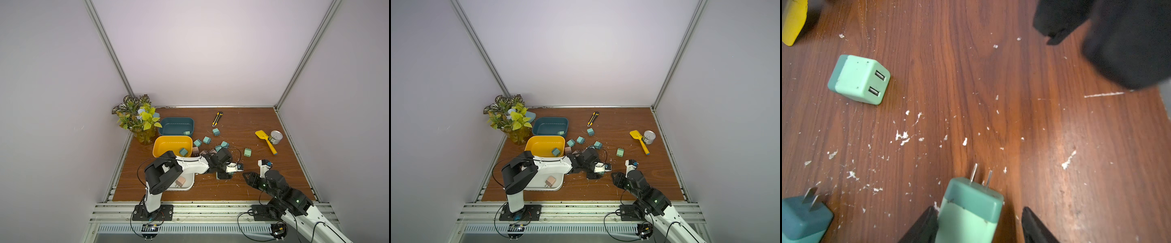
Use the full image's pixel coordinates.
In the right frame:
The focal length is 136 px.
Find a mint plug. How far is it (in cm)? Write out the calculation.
Location: (969, 210)
Endpoints: (942, 199), (999, 215)
Span in pixels = √((999 − 942)² + (215 − 199)²) = 59 px
Physical span ≈ 4.1 cm
Depth = focal length × physical span / span in pixels = 136 × 4.1 / 59 = 9.5 cm
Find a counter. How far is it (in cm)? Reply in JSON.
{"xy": [992, 83], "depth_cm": 13.8}
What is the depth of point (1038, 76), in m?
0.132
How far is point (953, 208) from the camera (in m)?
0.094
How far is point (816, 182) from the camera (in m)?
0.149
